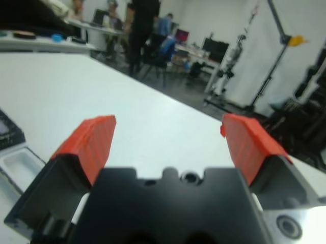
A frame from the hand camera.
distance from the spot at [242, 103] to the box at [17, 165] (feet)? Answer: The distance is about 8.9ft.
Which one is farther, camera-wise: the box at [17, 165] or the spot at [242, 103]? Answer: Looks like the spot at [242, 103].
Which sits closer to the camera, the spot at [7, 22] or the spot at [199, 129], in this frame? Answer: The spot at [199, 129], by the look of it.
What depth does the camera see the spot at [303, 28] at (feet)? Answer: That's 6.1ft.
